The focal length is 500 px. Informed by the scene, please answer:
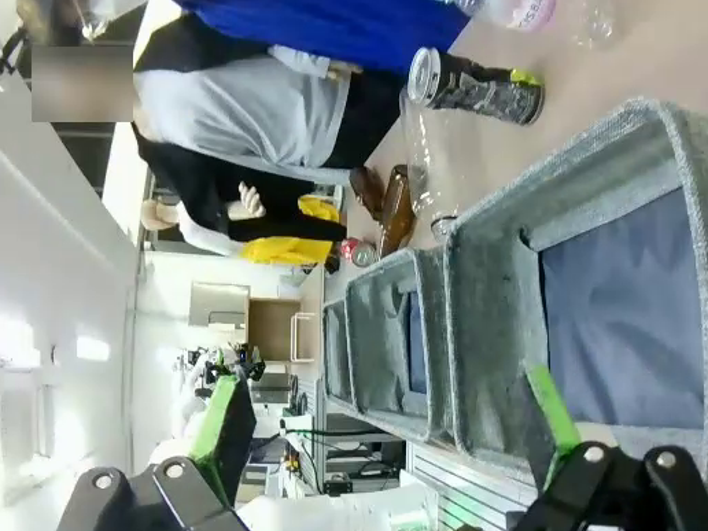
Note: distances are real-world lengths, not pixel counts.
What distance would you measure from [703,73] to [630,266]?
153mm

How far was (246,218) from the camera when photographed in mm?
1345

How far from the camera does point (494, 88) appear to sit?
451 mm

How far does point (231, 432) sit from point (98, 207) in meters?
4.675

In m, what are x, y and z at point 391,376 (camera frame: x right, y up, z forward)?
(0.061, -0.182, 0.798)

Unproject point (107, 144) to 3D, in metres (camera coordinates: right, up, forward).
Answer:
(-2.452, 1.177, 4.433)

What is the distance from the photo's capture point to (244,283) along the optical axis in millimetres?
5951

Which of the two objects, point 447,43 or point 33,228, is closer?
point 447,43

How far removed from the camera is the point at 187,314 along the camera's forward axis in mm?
5614

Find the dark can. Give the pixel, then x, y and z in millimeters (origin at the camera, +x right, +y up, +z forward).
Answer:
(475, 89), at (116, 168, 447)

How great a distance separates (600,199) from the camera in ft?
1.185

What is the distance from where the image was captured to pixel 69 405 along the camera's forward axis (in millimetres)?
3314

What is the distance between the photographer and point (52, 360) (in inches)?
121.95

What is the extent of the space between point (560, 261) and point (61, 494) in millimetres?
3807

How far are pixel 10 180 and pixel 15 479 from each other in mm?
1777

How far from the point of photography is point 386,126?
1.292 m

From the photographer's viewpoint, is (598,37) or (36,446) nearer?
(598,37)

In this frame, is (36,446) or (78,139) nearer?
(36,446)
